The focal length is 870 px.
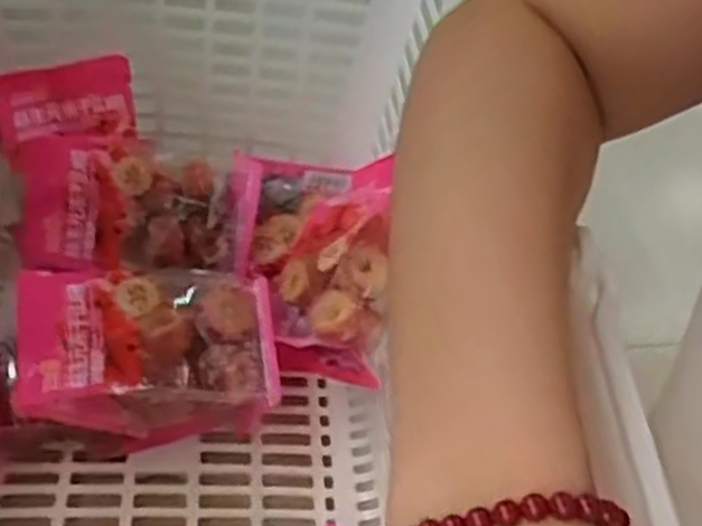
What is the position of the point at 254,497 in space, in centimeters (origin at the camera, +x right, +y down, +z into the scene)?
(-5.3, 12.8, 47.2)

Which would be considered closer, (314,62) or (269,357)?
(269,357)

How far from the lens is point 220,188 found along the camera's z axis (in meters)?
0.532

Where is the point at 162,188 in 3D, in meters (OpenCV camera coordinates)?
(-0.114, -0.045, 0.522)

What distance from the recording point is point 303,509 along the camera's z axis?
0.472 m

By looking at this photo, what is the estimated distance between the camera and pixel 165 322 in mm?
458

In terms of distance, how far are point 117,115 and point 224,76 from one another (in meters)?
0.081

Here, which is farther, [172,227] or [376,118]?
[376,118]

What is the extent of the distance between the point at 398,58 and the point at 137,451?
27.9 centimetres

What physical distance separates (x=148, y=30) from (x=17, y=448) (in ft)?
0.870

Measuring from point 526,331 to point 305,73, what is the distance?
0.382 m

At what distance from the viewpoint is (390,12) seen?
0.511m

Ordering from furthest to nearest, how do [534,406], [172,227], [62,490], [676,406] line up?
1. [172,227]
2. [62,490]
3. [676,406]
4. [534,406]

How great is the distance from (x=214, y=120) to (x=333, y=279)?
181 mm

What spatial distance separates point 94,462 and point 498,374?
0.326 meters

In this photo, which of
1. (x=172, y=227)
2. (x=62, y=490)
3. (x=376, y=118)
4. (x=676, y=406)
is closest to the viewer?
(x=676, y=406)

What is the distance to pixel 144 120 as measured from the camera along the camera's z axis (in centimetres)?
58.4

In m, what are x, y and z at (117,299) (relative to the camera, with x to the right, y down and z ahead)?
(-0.125, 0.019, 0.458)

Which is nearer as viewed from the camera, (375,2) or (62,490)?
(62,490)

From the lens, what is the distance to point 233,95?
22.74 inches

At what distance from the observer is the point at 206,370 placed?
0.458 metres

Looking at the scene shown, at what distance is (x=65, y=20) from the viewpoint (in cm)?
54.2

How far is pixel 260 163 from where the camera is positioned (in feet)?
1.764
